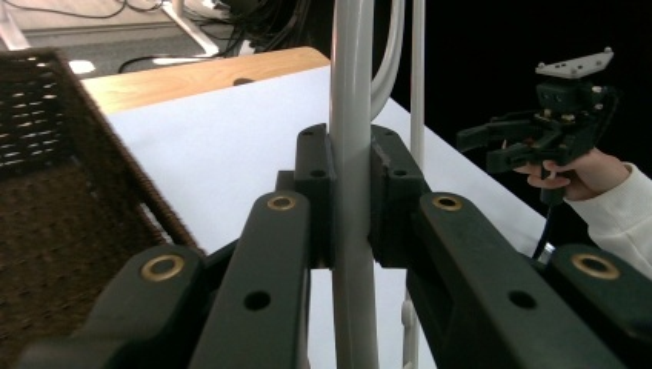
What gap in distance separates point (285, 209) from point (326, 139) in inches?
1.53

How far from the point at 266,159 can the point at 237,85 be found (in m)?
0.197

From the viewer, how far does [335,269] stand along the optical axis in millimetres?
102

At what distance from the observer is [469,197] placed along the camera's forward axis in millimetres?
563

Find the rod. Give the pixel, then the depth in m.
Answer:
[349,76], 0.099 m

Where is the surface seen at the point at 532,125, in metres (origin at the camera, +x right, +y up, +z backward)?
(0.243, 0.070, -0.390)

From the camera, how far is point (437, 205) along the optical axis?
0.079 metres

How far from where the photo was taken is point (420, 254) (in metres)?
0.084

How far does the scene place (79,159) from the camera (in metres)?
0.340

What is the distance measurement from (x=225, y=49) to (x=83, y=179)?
1.723 meters

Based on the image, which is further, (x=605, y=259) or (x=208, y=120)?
(x=208, y=120)

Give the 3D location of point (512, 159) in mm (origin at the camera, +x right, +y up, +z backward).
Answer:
(184, 25, -328)

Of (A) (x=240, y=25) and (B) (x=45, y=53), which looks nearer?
(B) (x=45, y=53)

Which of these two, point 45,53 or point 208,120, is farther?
point 208,120

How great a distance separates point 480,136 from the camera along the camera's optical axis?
400mm

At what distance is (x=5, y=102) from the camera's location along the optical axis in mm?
276

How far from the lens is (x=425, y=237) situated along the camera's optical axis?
76 millimetres

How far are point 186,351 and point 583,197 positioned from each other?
48.0 cm
